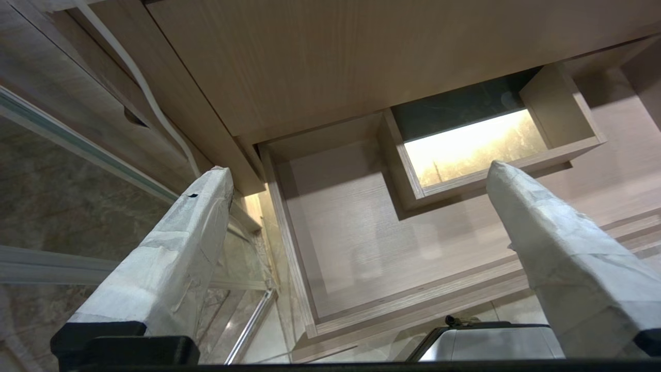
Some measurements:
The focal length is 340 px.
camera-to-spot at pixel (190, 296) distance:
9 centimeters
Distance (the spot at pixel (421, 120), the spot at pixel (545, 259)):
80 centimeters
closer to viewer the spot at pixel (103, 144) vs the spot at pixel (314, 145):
the spot at pixel (103, 144)
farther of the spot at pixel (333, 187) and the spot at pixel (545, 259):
the spot at pixel (333, 187)
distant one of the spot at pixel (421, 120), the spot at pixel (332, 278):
the spot at pixel (421, 120)
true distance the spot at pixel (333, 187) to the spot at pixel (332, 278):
20 centimeters
